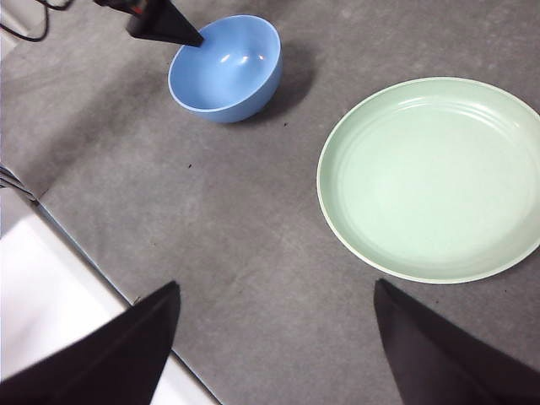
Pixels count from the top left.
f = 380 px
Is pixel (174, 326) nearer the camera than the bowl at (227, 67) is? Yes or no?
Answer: Yes.
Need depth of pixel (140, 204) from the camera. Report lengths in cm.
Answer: About 44.3 cm.
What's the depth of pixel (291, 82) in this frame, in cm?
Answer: About 45.4 cm.
